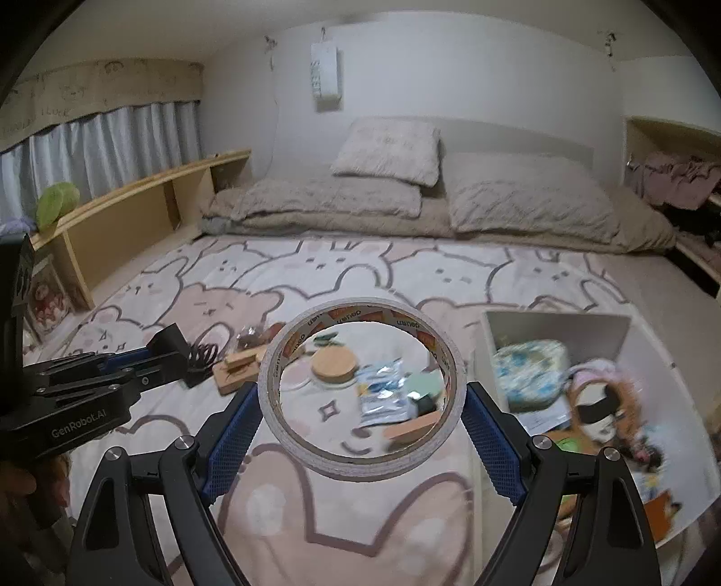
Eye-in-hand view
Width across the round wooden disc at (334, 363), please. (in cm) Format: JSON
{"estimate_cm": 6.5}
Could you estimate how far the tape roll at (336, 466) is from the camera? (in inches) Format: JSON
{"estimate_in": 3.3}
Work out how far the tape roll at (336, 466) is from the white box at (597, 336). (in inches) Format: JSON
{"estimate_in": 15.8}
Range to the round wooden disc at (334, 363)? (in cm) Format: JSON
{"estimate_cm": 39.1}
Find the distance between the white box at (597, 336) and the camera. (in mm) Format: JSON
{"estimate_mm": 292}
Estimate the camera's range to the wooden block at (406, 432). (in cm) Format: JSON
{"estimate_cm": 28.1}
